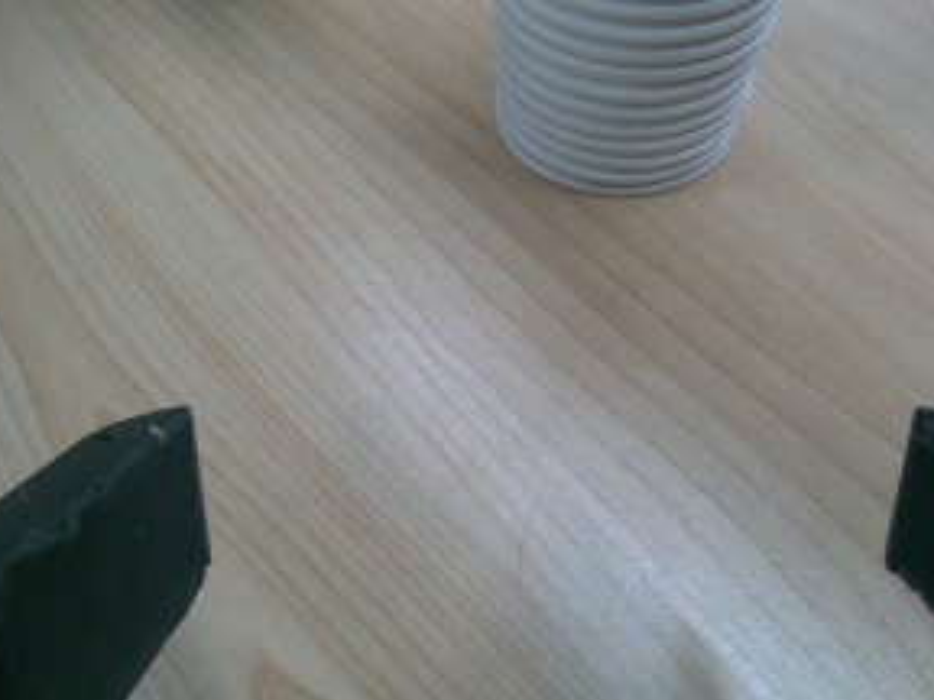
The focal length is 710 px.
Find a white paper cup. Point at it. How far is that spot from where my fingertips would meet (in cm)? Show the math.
Where the fingertips would meet: pixel (537, 429), depth ≈ 11.2 cm
White paper cup: pixel (624, 72), depth ≈ 16.4 cm
Ahead = object depth - fingertip depth = 16.4 - 11.2 = 5.2 cm
Right of the fingertips ≈ 2.4 cm
Down from the fingertips ≈ -8.0 cm
Straight-line distance = √(ahead² + right² + down²) = √(5.2² + 2.4² + (-8.0)²) = 9.8 cm
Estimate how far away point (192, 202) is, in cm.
20.2
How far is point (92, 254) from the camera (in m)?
0.193
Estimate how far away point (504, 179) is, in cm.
20.3
